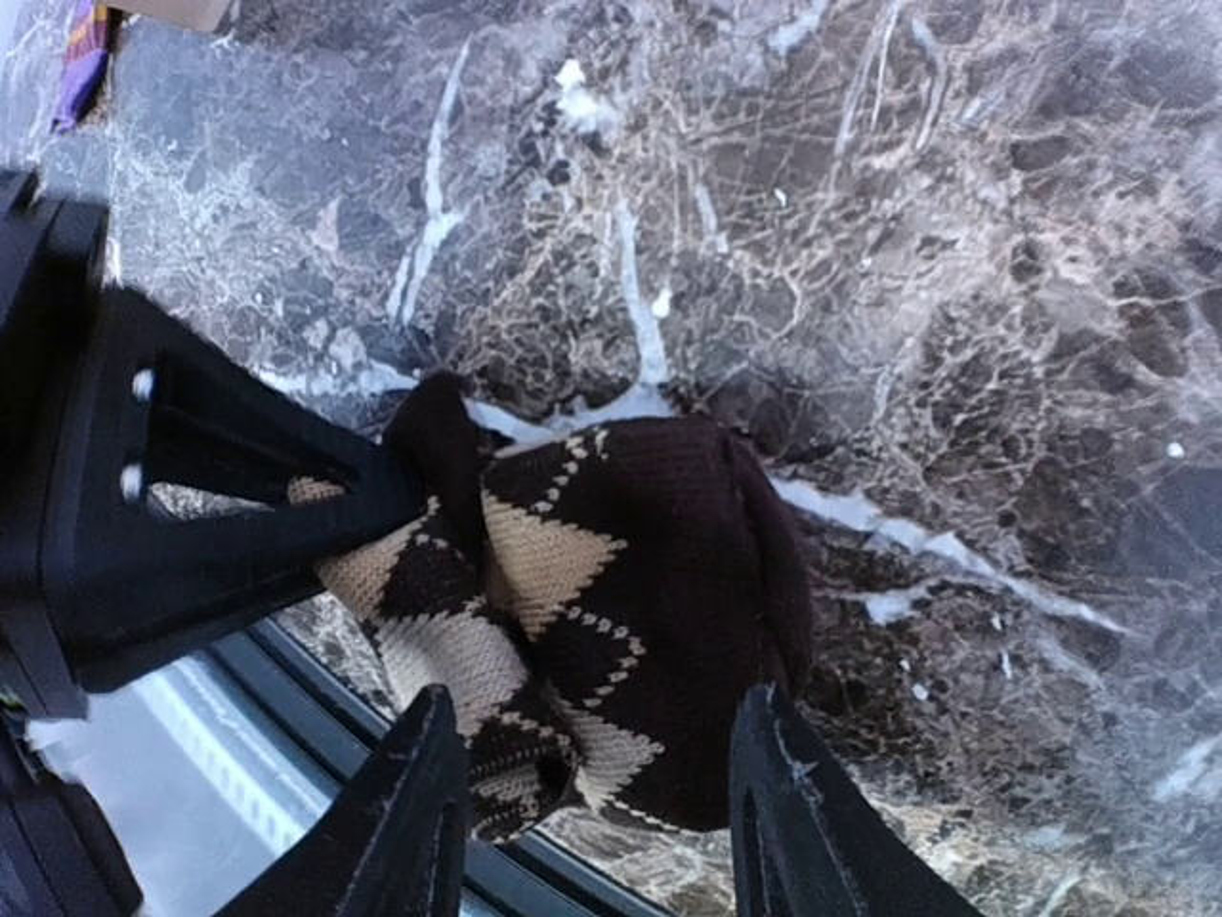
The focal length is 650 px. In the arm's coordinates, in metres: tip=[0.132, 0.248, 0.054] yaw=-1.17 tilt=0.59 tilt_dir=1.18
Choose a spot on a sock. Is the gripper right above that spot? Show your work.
Sock: at (631, 575)
Going straight down, the gripper lands at: (685, 599)
Gap right in the picture ≈ -0.010 m
Gap up in the picture ≈ 0.003 m
Picture right, in the arm's axes = (cos(yaw), sin(yaw)) = (cos(-1.17), sin(-1.17)) = (0.390, -0.921)
Picture up, in the arm's axes = (-sin(yaw), cos(yaw)) = (0.921, 0.390)
Move = gap right × picture right + gap up × picture up = -0.010 × (0.390, -0.921) + 0.003 × (0.921, 0.390) = (-0.001, 0.010) m
Target = tip + move = (0.132, 0.248) + (-0.001, 0.010) = (0.131, 0.258) m
Length of the move = √((-0.001)² + 0.010²) = 0.010 m
Lined up (within 0.02 m)? 0.010 < 0.02, so yes
